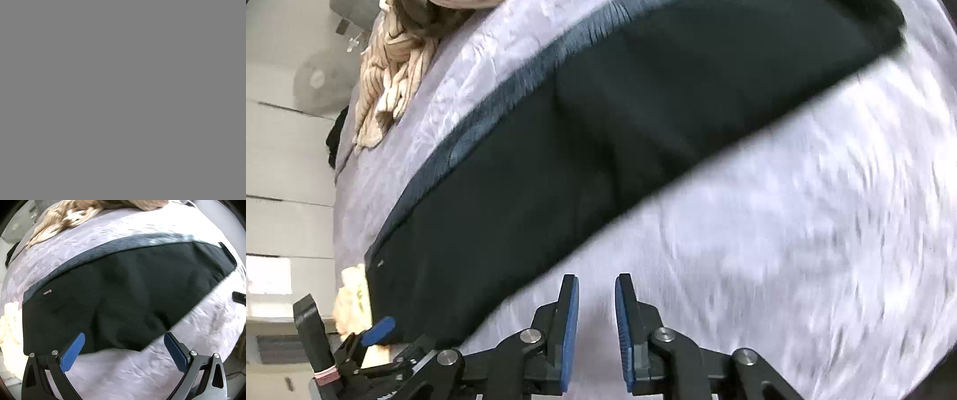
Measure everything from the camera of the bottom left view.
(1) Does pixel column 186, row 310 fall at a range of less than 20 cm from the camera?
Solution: yes
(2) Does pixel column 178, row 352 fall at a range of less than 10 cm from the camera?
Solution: yes
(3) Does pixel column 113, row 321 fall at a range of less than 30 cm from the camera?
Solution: yes
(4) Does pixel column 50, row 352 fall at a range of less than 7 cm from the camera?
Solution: no
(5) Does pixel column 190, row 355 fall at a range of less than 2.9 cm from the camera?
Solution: no
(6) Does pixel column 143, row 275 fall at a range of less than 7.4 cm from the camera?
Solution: no
